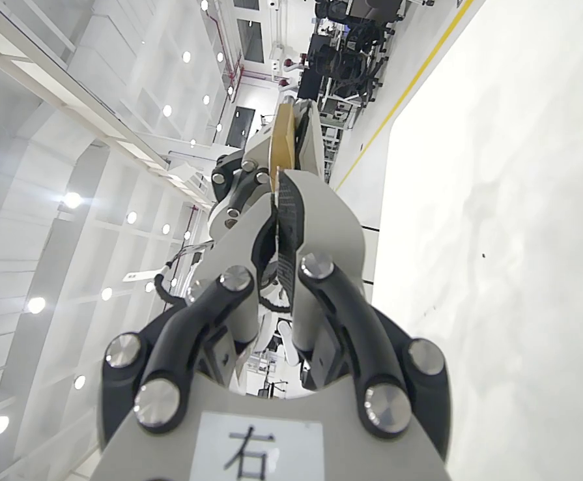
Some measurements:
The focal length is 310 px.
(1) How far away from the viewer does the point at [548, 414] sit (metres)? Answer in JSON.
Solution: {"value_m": 0.200}
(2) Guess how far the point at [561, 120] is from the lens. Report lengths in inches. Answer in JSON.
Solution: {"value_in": 8.2}
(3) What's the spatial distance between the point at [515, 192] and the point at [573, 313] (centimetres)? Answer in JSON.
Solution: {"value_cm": 10.0}
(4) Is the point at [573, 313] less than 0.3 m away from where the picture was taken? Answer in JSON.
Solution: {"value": true}
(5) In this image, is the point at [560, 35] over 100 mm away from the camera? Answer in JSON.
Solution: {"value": true}
